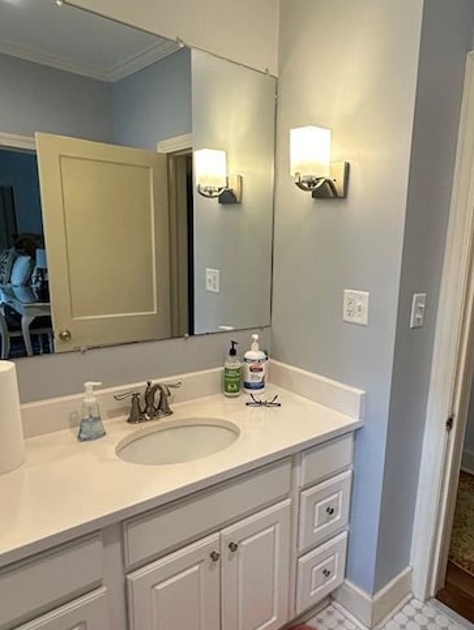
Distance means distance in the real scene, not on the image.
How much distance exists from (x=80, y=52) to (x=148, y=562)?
4.78ft

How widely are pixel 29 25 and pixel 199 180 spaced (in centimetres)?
63

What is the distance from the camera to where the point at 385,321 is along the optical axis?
145 cm

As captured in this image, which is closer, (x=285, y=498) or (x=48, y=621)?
(x=48, y=621)

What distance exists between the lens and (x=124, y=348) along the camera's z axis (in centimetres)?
164

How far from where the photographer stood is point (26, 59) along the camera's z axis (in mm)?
1407

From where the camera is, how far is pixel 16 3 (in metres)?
1.37

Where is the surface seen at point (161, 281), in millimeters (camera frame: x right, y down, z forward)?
(-256, -115, 1710)

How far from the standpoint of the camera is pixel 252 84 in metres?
1.80

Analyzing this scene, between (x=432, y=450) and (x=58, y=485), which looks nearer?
(x=58, y=485)

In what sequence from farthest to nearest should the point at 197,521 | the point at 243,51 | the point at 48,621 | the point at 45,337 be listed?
the point at 243,51 → the point at 45,337 → the point at 197,521 → the point at 48,621

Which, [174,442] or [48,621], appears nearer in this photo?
[48,621]

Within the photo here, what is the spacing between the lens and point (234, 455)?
132 cm

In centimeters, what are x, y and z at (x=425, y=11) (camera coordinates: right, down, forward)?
(56, -88, 131)

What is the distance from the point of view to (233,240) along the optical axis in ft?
6.04

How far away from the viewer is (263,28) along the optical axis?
5.88ft

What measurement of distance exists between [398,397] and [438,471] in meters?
0.40

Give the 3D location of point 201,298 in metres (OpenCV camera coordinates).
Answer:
(-0.12, -0.06, 1.80)

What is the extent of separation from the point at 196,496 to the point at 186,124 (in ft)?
4.08

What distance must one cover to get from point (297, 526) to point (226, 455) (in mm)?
419

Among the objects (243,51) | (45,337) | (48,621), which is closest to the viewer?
(48,621)

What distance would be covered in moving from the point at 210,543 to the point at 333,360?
0.75m

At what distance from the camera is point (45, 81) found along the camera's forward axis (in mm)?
1442
